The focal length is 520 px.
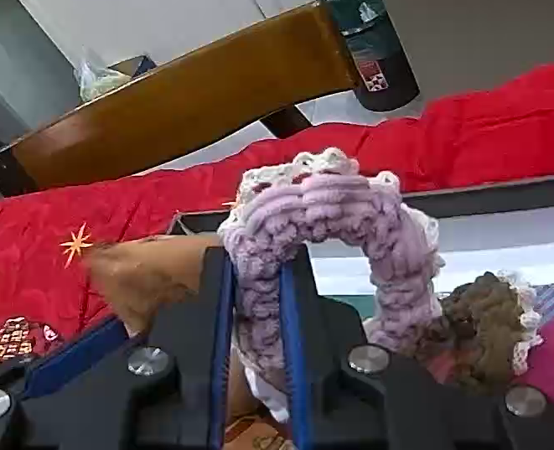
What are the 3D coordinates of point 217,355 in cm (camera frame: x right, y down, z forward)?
(-1.0, 2.3, 8.9)

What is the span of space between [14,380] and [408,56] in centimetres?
110.1

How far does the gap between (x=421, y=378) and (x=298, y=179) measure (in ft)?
0.175

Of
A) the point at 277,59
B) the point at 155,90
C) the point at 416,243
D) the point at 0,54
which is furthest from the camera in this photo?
the point at 0,54

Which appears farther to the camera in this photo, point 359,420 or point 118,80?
point 118,80

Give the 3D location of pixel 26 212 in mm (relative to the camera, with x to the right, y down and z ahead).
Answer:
(-201, -4, 382)

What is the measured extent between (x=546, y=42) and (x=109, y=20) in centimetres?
143.5

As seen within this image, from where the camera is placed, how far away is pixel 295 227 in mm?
112

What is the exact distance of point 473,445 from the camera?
0.072m

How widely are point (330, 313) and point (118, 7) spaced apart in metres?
1.774

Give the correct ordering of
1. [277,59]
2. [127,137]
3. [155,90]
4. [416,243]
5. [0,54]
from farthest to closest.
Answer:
[0,54]
[127,137]
[155,90]
[277,59]
[416,243]

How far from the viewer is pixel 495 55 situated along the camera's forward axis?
101.9cm

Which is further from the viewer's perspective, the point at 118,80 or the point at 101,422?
the point at 118,80

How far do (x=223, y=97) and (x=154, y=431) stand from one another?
1.227 ft

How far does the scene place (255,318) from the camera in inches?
4.69

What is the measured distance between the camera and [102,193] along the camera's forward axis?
342 millimetres

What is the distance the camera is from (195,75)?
0.415 metres

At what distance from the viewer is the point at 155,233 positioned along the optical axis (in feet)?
0.956

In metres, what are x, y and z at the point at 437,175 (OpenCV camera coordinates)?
(0.072, -0.020, 0.222)

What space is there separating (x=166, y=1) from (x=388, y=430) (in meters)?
1.709

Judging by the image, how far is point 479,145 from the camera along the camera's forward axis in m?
0.219

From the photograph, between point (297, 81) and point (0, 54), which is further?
point (0, 54)

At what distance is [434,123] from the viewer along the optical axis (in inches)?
9.57
